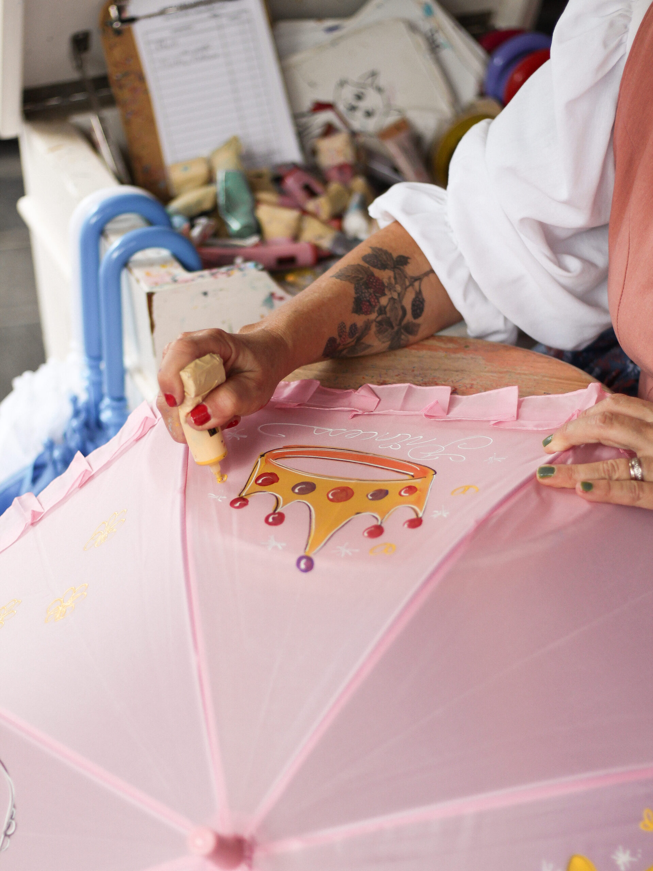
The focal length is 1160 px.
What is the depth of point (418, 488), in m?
0.921
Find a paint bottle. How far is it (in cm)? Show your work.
Pixel: (192, 397)
Edges: (199, 357), (217, 482)
Apparent size = sqrt((217 - 199)^2 + (482 - 357)^2) = 126 px
Real size: about 10.5 cm
Depth = focal length * real size / apparent size = 1160 * 10.5 / 126 = 96.7 cm
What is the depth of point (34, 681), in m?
0.850
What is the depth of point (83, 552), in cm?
93.1
